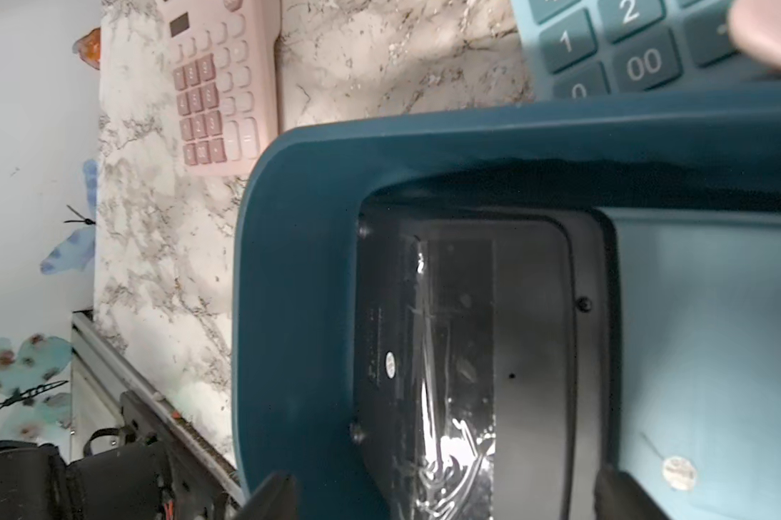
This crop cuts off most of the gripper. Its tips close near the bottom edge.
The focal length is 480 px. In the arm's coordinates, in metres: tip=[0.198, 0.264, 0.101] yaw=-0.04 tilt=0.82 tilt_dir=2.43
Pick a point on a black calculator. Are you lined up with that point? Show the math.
Black calculator: at (487, 371)
Going straight down, the gripper lands at: (548, 432)
Error right in the picture ~ -0.019 m
Error up in the picture ~ 0.012 m
Picture right, in the arm's axes = (cos(yaw), sin(yaw)) = (cos(-0.04), sin(-0.04)) = (0.999, -0.040)
Picture up, in the arm's axes = (-sin(yaw), cos(yaw)) = (0.040, 0.999)
Move = error right * picture right + error up * picture up = -0.019 * (0.999, -0.040) + 0.012 * (0.040, 0.999) = (-0.019, 0.013) m
New position = tip + move = (0.198, 0.264) + (-0.019, 0.013) = (0.179, 0.277) m
Length of the move = sqrt((-0.019)**2 + 0.013**2) = 0.023 m
Lined up (within 0.02 m)? 0.023 >= 0.02, so no
